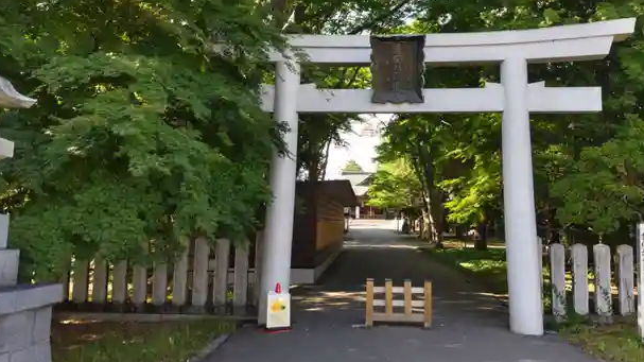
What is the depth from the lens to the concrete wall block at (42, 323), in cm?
526.2
